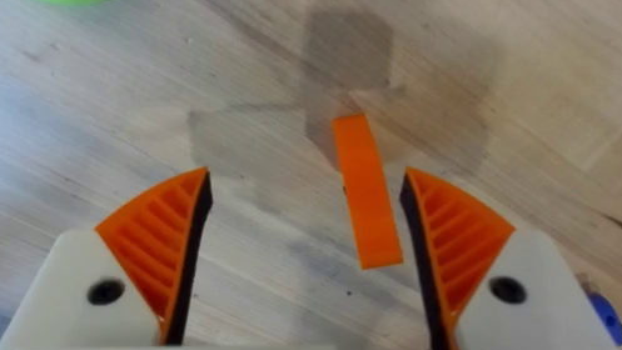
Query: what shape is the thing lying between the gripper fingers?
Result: it's a long, thin rectangle.
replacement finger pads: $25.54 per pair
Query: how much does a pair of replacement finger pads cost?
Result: $25.54
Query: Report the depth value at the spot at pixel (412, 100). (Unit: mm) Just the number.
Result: 273
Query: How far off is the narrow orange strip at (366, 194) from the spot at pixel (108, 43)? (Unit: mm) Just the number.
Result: 161
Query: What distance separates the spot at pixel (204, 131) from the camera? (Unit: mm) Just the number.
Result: 273
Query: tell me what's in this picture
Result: two gripper fingers with ribbed orange parts are on either side of an orange strip on a light wooden surface, with bits of something green and something blue at the edges.
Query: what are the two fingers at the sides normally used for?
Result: gripping and picking things up
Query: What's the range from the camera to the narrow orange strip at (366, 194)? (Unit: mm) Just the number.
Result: 219
